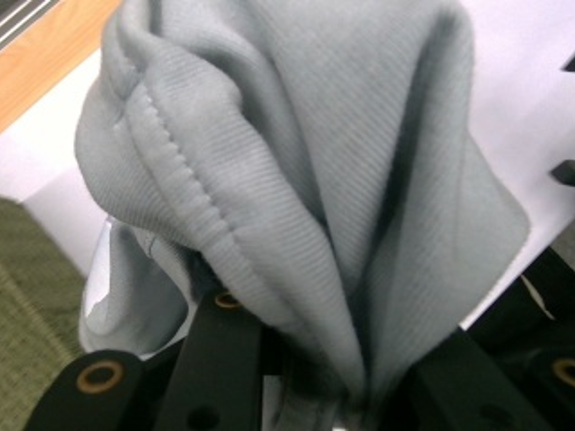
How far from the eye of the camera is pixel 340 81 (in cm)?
6.4

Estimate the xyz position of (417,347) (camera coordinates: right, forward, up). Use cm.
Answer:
(2.1, 6.5, -2.1)

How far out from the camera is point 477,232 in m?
0.069

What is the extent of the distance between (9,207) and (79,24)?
234mm

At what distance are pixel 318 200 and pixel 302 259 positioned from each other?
1.2cm

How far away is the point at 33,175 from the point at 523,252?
523 mm

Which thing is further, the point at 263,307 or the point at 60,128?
the point at 60,128

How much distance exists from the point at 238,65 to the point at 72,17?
49.5 cm

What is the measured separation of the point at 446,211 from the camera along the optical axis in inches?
2.47

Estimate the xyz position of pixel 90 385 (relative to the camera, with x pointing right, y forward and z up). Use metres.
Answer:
(-0.031, 0.058, -0.026)

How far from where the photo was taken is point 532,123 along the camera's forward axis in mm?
439

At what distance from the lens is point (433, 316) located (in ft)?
0.210

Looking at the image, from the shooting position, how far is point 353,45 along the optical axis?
6.3 centimetres

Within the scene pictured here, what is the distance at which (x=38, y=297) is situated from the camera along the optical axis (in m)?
0.289

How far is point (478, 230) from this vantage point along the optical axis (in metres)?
0.069

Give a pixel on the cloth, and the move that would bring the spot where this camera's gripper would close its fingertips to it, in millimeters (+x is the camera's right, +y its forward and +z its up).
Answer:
[304,169], offset (3, -43, 16)

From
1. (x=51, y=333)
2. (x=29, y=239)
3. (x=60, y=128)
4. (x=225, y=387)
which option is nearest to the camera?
(x=225, y=387)

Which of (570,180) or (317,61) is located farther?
(570,180)
